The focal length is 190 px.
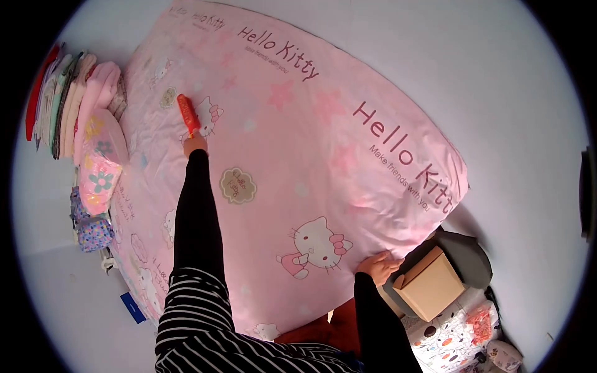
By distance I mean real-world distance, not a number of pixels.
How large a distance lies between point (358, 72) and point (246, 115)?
37.8 cm

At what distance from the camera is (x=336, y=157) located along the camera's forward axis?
1.753 feet

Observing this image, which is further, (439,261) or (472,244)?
(439,261)

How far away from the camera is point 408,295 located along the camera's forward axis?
66.9 cm

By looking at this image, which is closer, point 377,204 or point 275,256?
point 377,204

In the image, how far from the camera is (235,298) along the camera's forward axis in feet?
2.039

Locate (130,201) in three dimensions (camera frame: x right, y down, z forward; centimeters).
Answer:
(-100.1, 4.5, 77.4)

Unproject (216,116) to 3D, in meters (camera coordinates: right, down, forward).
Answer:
(-0.303, -0.272, 0.587)

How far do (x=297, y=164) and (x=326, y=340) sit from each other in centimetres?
56.7

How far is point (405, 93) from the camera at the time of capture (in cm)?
41.8

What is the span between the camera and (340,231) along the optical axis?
1.752 feet

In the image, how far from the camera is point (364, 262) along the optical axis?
520mm

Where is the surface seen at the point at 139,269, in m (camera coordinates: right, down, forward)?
(-1.004, 0.463, 0.779)

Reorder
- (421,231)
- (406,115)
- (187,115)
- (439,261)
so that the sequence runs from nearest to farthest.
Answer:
(406,115), (421,231), (187,115), (439,261)

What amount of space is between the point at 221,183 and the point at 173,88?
542 mm

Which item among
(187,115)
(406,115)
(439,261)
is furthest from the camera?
(439,261)

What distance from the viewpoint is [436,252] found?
0.666m

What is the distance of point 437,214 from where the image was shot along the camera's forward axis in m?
0.462

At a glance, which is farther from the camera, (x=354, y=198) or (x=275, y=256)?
(x=275, y=256)

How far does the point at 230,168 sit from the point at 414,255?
0.866 meters

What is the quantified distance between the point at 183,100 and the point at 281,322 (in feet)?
2.952

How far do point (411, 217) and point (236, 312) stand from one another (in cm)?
72.3

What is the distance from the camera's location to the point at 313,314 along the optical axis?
57.4 cm
